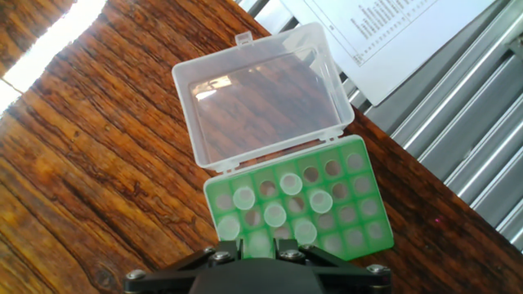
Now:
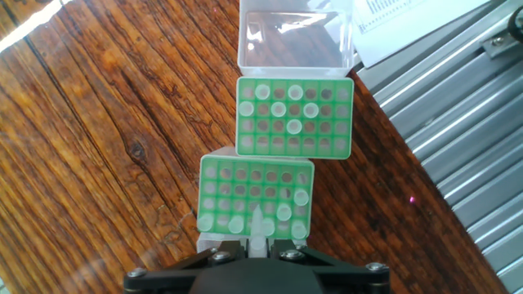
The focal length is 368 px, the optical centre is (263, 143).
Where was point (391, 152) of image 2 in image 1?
[433, 202]
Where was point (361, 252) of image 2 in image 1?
out of view
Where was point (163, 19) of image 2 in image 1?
[103, 102]
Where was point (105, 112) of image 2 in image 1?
[53, 238]
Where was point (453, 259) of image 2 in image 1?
out of view
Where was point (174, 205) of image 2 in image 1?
out of view
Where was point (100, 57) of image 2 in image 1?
[32, 168]
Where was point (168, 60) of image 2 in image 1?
[121, 151]
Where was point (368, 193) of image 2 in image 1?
[416, 261]
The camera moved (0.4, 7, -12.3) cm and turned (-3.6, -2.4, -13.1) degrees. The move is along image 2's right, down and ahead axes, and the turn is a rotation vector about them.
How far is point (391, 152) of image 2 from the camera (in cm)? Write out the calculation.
Same point in image 1: (433, 202)
Lens distortion: small
With the camera's turn undone = (433, 202) rotated by (3.6, 2.4, 13.1) degrees = (434, 219)
Shift in y = 219 - 152 = 67 px
Pixels from centre = 219 - 143 = 76 px
Depth = (focal length · move down - pixels from centre · move ahead) / shift = (368 · 7 - 76 · (-12.3)) / 67 = (2576 - (-934.8)) / 67 = 3510.8 / 67 = 52.4 cm
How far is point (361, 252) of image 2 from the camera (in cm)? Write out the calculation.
Same point in image 1: out of view, so can't triangulate
Depth ≈ 54.4 cm
